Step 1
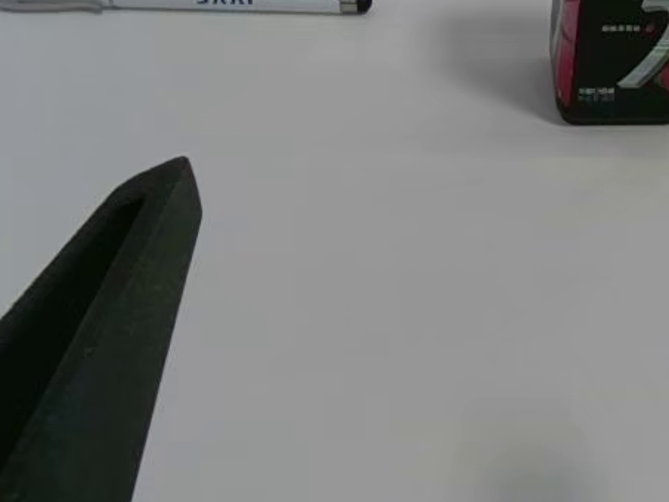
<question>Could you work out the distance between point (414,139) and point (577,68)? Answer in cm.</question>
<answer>5.4cm</answer>
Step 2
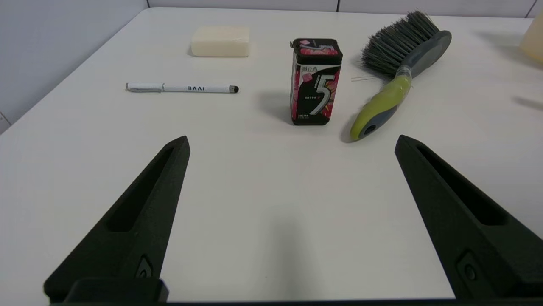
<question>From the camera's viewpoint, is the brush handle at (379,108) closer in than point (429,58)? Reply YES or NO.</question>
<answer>YES</answer>
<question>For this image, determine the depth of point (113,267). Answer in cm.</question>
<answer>6.3cm</answer>
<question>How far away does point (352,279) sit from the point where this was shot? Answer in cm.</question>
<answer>17.6cm</answer>
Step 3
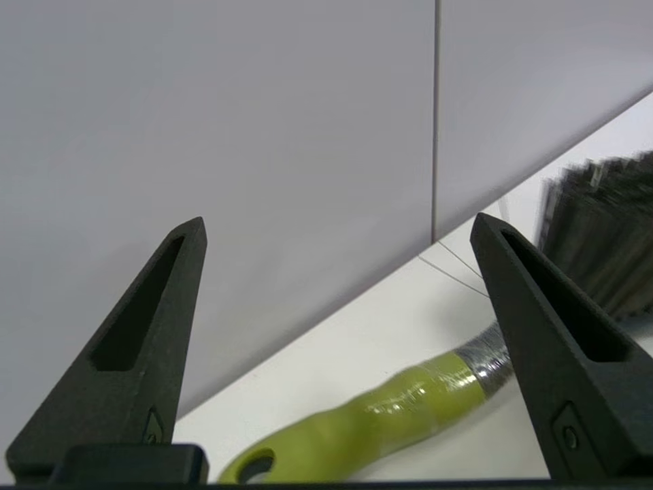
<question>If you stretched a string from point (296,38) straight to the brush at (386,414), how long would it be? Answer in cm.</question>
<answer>16.8cm</answer>
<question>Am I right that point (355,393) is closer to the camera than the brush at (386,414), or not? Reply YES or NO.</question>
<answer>NO</answer>
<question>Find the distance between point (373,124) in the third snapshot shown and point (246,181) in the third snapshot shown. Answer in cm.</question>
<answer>8.0cm</answer>
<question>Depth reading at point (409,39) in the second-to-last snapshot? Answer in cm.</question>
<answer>37.0cm</answer>
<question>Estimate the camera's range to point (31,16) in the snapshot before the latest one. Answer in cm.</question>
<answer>31.9cm</answer>
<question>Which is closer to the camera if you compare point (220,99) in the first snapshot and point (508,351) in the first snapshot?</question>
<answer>point (508,351) in the first snapshot</answer>
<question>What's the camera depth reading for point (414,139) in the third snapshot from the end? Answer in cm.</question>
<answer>29.0cm</answer>
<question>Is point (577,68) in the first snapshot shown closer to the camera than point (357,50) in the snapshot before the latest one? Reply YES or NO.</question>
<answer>YES</answer>
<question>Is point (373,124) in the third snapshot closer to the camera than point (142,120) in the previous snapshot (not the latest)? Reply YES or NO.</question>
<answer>YES</answer>
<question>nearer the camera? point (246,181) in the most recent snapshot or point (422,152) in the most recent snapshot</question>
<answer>point (246,181) in the most recent snapshot</answer>
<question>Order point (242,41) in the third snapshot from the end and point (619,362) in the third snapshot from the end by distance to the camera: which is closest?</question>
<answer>point (619,362) in the third snapshot from the end</answer>
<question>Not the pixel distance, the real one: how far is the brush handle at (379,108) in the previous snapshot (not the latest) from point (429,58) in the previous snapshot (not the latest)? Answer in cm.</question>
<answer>16.3cm</answer>
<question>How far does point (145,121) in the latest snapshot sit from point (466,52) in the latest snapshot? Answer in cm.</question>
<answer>19.0cm</answer>
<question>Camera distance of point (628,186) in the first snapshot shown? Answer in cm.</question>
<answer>26.5cm</answer>
